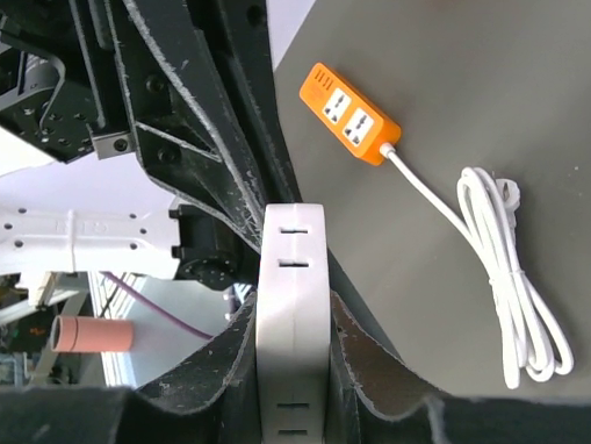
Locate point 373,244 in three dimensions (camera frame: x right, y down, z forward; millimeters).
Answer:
(84, 25, 488)

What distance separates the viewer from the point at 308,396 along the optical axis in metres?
0.101

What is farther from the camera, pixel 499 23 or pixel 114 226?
pixel 114 226

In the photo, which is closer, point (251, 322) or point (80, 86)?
point (251, 322)

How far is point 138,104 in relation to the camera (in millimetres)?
178

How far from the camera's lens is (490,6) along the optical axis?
43.2 cm

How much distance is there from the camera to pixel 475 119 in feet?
1.383

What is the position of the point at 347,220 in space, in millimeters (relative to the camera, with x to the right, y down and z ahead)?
(60, -2, 524)

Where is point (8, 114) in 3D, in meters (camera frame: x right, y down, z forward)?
(-0.169, -0.063, 0.273)

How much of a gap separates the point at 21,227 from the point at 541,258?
1.510 ft

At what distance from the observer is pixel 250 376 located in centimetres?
8.1

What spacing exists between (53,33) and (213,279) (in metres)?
0.321

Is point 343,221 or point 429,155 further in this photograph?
point 343,221

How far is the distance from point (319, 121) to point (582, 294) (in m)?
0.372

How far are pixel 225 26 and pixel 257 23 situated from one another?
13mm

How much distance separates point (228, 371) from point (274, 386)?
20 millimetres

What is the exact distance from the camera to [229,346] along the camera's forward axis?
95 millimetres

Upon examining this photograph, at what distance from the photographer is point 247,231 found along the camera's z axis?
161 millimetres

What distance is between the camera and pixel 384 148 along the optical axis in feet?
1.587

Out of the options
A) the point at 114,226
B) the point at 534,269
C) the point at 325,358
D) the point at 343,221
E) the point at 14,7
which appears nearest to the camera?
the point at 325,358

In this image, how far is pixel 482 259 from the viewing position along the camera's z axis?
1.232 feet

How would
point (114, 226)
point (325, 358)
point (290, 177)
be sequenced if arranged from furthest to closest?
1. point (114, 226)
2. point (290, 177)
3. point (325, 358)

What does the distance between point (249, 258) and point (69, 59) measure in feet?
1.100
